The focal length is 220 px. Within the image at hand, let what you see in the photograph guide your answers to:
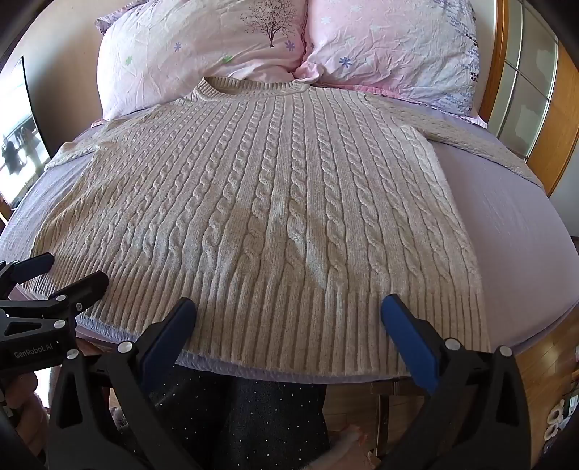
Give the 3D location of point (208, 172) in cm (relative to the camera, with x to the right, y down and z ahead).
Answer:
(-7.3, -5.8, 18.9)

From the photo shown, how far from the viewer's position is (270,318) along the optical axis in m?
0.11

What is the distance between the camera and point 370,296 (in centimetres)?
11.5

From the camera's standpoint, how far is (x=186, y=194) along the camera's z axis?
170 mm

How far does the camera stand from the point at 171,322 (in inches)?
3.34

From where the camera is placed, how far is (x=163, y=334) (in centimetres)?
7.6

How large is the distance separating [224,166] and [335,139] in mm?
122

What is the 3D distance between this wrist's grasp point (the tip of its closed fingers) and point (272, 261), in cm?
2.4

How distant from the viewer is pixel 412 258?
0.13m

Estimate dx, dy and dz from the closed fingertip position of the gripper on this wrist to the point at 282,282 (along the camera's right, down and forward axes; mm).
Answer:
(-5, -11, -8)

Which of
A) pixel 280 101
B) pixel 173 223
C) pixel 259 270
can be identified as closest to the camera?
pixel 259 270

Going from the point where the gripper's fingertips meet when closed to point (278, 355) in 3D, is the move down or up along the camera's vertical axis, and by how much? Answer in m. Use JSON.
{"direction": "down", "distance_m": 0.022}

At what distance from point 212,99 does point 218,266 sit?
37.0 cm

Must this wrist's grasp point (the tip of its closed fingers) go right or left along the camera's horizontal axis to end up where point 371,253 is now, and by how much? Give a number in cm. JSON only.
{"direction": "right", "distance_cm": 5.1}

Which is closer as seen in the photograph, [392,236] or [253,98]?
[392,236]

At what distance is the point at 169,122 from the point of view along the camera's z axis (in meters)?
0.29

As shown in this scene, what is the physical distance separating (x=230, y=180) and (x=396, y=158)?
6.52 inches

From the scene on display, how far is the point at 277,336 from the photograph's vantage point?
104 millimetres

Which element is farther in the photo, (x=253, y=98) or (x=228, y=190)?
(x=253, y=98)

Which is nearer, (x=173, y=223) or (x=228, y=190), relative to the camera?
(x=173, y=223)

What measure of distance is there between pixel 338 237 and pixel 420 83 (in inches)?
18.59

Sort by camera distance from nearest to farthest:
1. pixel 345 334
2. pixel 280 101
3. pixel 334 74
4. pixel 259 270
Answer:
pixel 345 334 → pixel 259 270 → pixel 280 101 → pixel 334 74

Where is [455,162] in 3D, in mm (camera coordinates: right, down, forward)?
(232, -103, 235)

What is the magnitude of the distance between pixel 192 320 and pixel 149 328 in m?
0.03

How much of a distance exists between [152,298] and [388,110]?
1.287ft

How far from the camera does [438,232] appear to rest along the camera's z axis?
0.14 meters

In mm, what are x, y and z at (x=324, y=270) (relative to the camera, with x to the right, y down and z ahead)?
(20, 20, 126)
